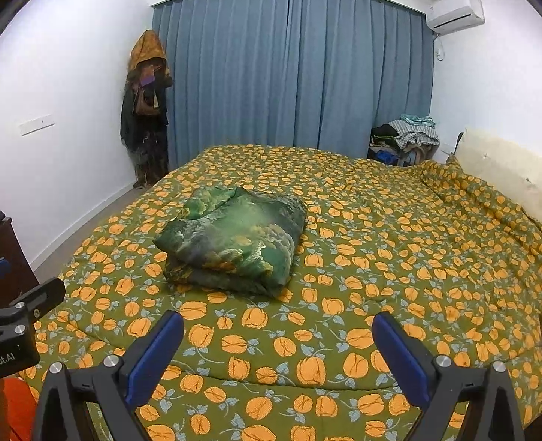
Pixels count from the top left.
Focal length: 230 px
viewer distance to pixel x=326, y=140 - 224 centimetres
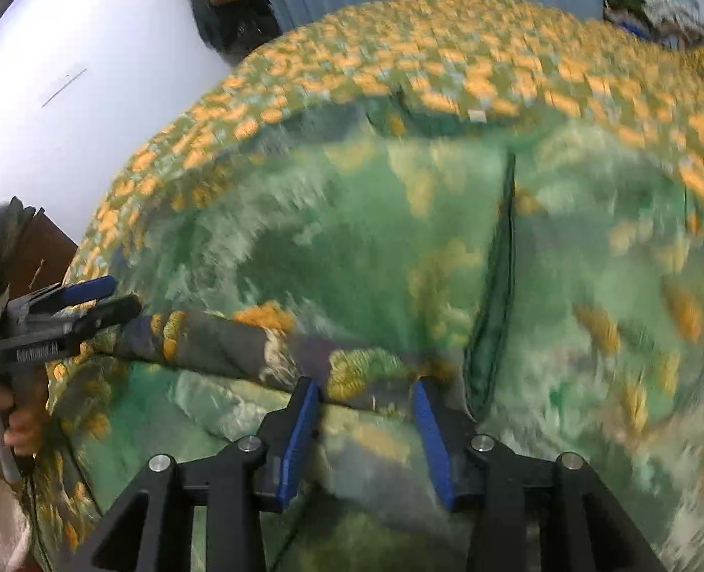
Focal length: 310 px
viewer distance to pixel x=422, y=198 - 14 centimetres
